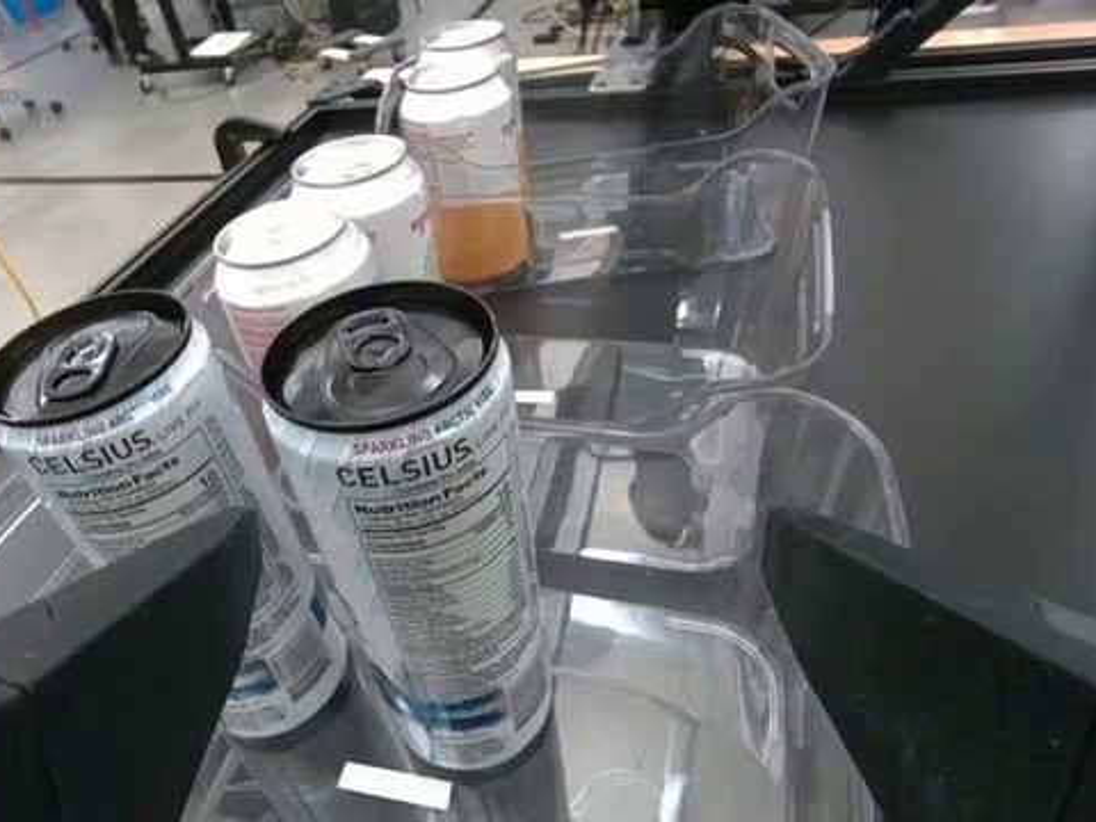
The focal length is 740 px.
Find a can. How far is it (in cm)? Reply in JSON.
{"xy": [387, 366], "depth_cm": 15.9}
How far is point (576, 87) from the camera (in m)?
0.689
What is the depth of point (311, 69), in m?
3.952
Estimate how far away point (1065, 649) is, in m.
0.064
